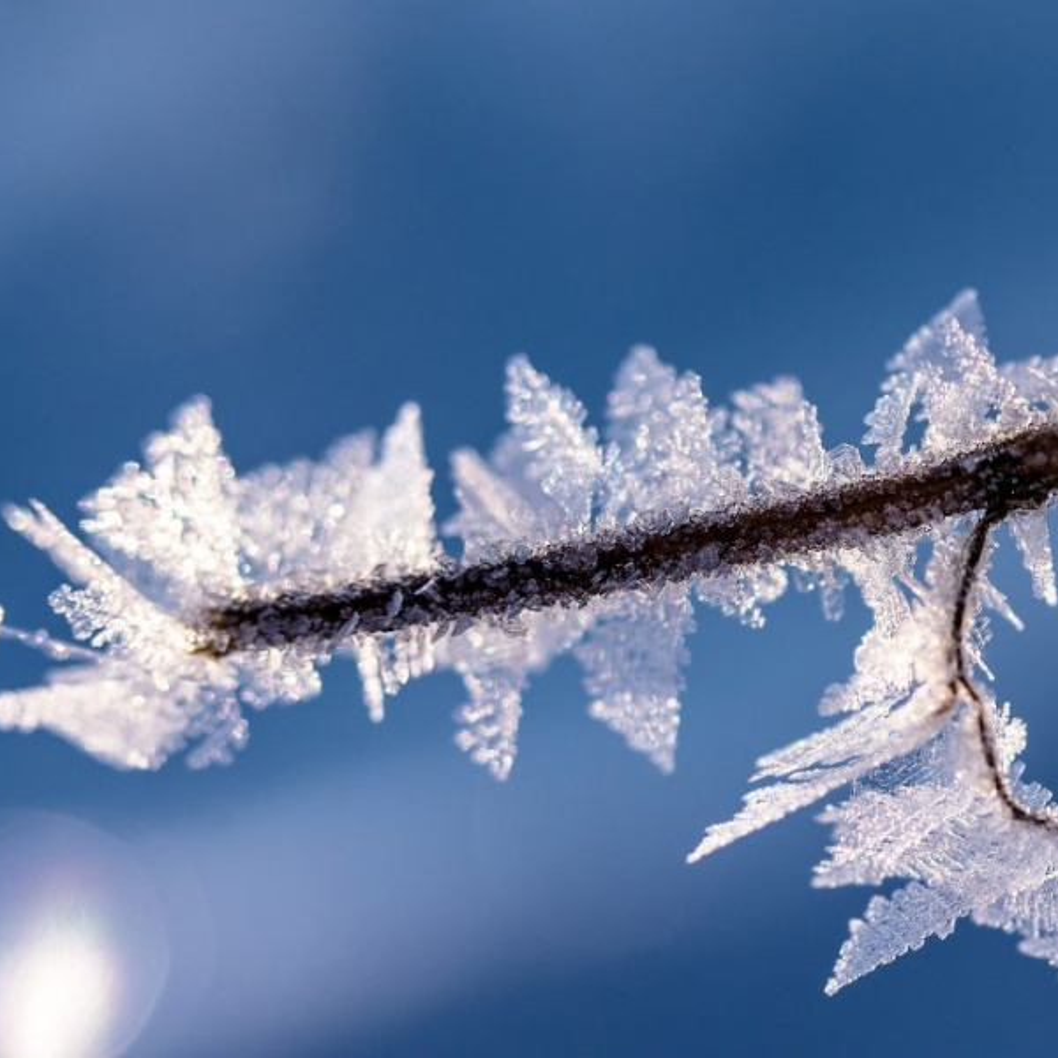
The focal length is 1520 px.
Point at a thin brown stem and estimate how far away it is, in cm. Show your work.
Location: (979, 700)
Opposite edges: (972, 528), (1046, 827)
Size in the image = √((1046 − 972)² + (827 − 528)²) = 308 px
Physical size ≈ 1.5 cm
Distance = focal length × physical size ÷ size in the image = 1520 × 1.5 ÷ 308 = 7.4 cm
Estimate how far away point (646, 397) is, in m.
0.07
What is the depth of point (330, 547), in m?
0.07
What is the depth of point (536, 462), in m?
0.07
